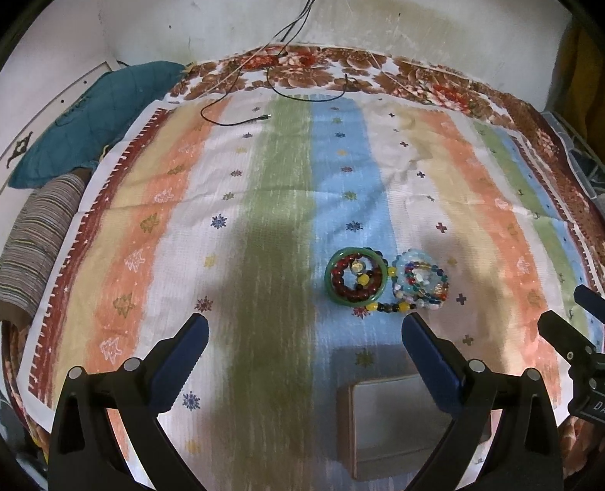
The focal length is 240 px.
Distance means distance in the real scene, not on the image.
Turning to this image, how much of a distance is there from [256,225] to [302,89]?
1.618 feet

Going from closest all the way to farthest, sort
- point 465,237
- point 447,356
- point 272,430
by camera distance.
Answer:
point 447,356, point 272,430, point 465,237

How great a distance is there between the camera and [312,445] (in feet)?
0.570

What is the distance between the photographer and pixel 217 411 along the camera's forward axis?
0.621 ft

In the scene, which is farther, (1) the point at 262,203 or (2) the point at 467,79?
(2) the point at 467,79

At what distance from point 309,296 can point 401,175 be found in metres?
0.267

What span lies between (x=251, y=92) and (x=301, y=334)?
0.635 metres

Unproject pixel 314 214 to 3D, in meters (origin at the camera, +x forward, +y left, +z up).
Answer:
(0.331, -0.017, 0.043)

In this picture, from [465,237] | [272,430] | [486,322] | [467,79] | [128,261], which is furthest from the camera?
[467,79]

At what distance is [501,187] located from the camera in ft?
1.279

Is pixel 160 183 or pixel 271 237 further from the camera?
pixel 160 183

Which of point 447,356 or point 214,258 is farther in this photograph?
point 214,258

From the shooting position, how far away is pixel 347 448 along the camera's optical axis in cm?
13.8

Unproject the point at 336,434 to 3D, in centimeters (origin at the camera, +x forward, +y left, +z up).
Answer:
(18.1, -3.4, -19.0)

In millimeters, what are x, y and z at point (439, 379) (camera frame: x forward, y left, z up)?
(66, -50, -49)

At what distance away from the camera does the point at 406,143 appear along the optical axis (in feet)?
1.453

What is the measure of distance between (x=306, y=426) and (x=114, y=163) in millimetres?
650

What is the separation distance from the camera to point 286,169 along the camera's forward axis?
385 millimetres

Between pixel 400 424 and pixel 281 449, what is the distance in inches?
4.76

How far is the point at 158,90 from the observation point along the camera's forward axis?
1.825 feet

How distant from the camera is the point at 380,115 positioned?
1.629 ft

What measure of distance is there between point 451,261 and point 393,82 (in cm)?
64.6

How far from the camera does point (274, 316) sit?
0.829 ft
